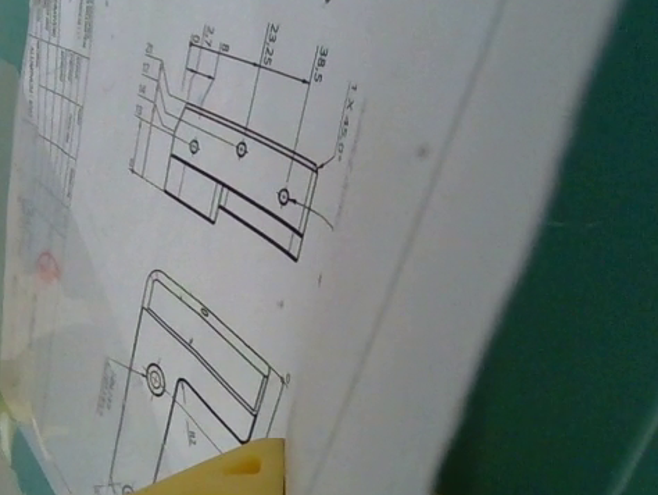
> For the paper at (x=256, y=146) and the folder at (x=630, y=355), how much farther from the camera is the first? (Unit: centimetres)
4.0 cm.
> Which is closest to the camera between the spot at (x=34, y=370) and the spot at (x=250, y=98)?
The spot at (x=250, y=98).
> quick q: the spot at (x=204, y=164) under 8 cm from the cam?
No.
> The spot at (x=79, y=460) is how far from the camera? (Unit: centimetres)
16.6 cm.
